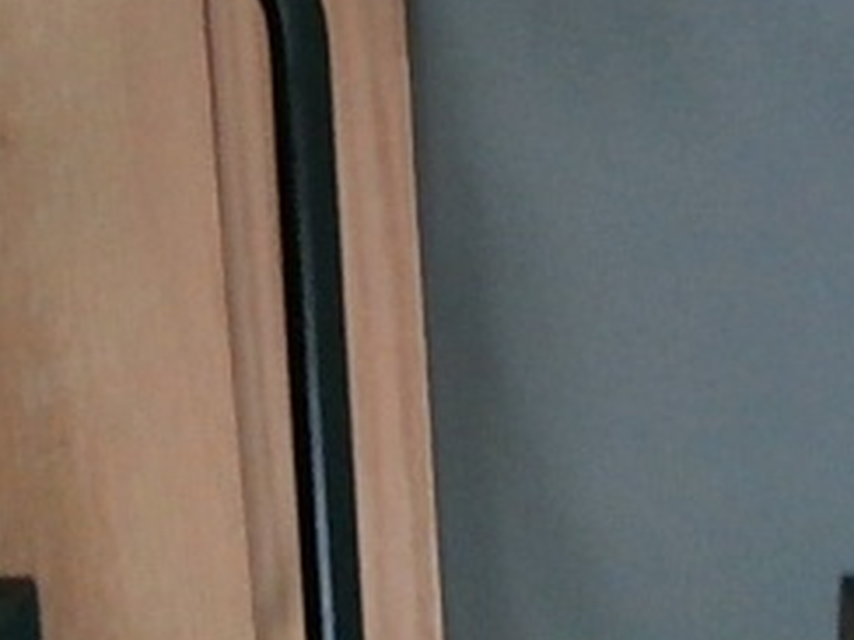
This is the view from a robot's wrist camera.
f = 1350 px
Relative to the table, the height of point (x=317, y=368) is 13.3 cm.
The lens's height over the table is 35.7 cm.
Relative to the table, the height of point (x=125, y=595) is 20.2 cm.
